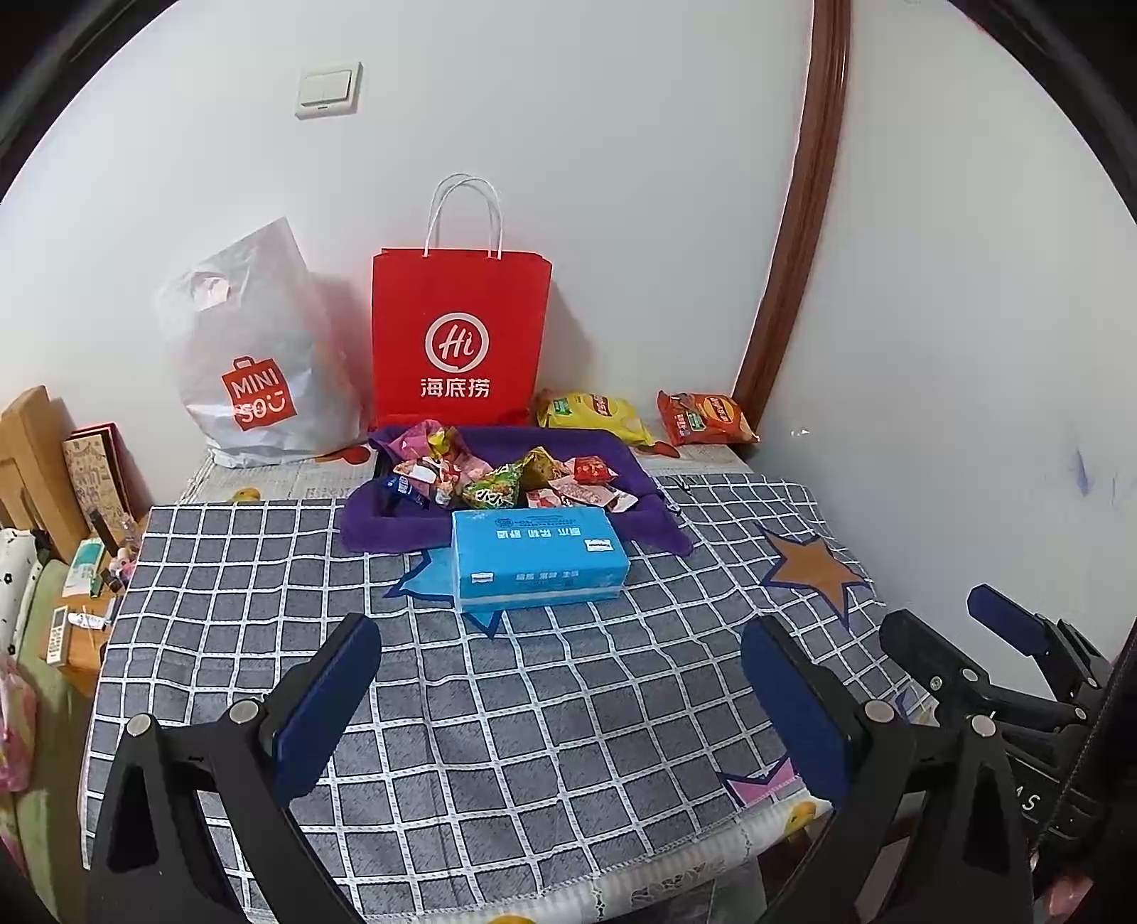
Say the depth of the yellow chip bag at (594, 416). Use metres. Answer: 0.685
Given the red paper bag at (459, 335) and the grey checked cloth at (569, 676), return the one closer to the camera. Answer: grey checked cloth
the blue tissue pack at (537, 559) how wide
Use metres. Answer: 0.094
Does the orange chip bag at (704, 418) or the white plastic Miniso bag at (256, 356) sit farther from the camera? Answer: orange chip bag
What's the z-distance of the blue tissue pack at (537, 559) from the camera (metres)? Answer: 0.379
